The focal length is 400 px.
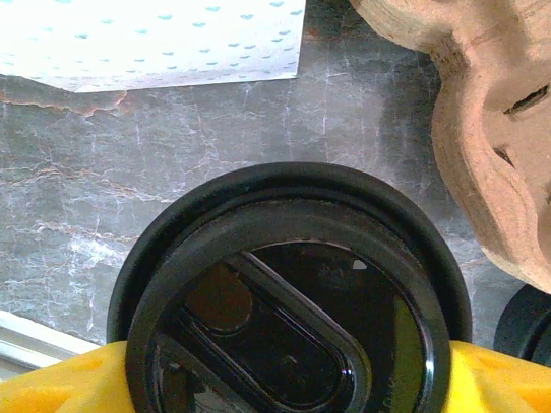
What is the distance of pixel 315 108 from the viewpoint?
19.7cm

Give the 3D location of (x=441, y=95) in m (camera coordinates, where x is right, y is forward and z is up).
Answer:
(0.062, 0.146, 0.041)

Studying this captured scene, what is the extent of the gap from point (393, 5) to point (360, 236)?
0.086 m

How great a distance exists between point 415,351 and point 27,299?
0.213m

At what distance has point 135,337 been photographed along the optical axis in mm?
82

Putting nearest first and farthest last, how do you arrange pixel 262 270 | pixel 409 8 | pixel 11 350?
pixel 262 270
pixel 409 8
pixel 11 350

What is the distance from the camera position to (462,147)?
13.0 centimetres

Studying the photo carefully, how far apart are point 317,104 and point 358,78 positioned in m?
0.023

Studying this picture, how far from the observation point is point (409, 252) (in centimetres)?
8.8

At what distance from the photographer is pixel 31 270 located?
0.216 metres

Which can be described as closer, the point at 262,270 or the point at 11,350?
the point at 262,270

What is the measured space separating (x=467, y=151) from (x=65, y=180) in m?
0.189

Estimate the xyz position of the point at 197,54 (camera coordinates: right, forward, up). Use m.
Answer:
(-0.026, 0.133, 0.050)

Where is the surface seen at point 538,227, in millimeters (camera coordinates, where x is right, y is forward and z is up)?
(115, 167, -9)

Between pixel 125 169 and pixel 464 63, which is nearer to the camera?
pixel 464 63

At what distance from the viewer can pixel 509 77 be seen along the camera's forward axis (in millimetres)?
130

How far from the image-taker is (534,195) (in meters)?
0.171

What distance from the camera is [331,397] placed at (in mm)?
87

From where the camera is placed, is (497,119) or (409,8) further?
(497,119)

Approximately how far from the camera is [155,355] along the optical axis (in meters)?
0.083

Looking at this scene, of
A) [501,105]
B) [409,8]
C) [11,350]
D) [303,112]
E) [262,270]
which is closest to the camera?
[262,270]

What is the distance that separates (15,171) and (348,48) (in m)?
0.180

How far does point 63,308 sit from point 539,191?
0.803 feet
